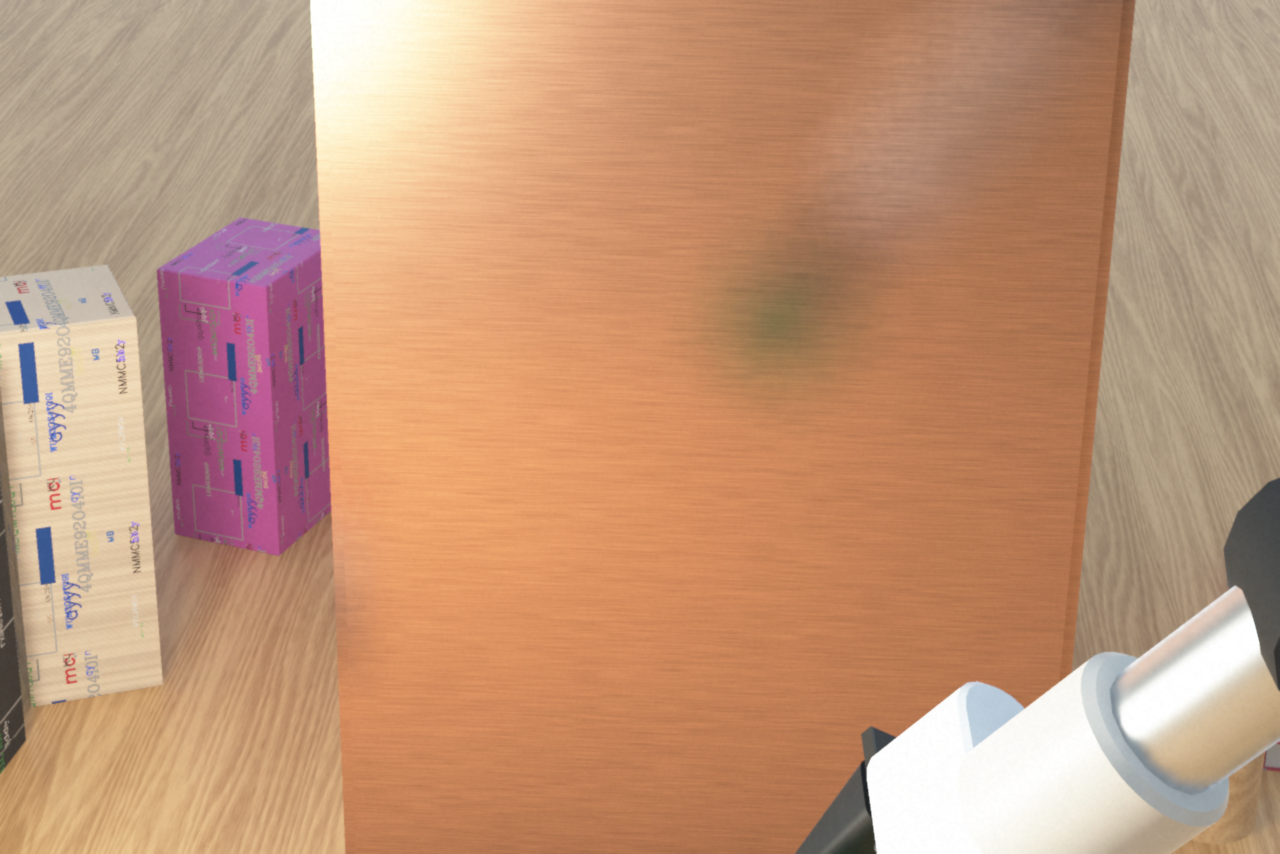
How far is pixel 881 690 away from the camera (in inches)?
44.28

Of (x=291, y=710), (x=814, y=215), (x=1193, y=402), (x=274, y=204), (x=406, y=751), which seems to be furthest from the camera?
(x=274, y=204)

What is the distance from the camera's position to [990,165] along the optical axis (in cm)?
102.3

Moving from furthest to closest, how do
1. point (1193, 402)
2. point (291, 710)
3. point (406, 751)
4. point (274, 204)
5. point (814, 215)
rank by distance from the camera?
point (274, 204) > point (1193, 402) > point (291, 710) > point (406, 751) > point (814, 215)

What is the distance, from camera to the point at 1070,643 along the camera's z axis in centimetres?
111.4

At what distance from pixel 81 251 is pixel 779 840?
3.041 feet

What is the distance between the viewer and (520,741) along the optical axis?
1.145 metres

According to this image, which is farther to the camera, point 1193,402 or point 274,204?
point 274,204

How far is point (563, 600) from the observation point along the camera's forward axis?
1.114 metres

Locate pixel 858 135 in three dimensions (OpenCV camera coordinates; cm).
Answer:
(8.6, -11.5, 102.1)

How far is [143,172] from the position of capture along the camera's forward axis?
2.055m

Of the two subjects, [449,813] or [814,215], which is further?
[449,813]

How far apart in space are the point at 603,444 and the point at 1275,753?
405mm

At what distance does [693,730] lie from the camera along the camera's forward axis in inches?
44.81

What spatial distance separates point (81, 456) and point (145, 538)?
0.187 ft

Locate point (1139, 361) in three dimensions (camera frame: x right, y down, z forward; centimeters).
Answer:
(33.4, -4.4, 173.4)

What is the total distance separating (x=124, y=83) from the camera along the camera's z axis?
226.9cm

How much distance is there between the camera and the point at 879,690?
3.690ft

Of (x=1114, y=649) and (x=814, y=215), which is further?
(x=1114, y=649)

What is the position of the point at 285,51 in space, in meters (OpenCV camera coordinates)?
(-0.323, -0.342, 2.364)

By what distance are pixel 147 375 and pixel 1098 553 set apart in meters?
0.629

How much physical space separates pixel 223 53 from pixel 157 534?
0.964 m

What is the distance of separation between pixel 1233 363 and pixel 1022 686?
673 millimetres
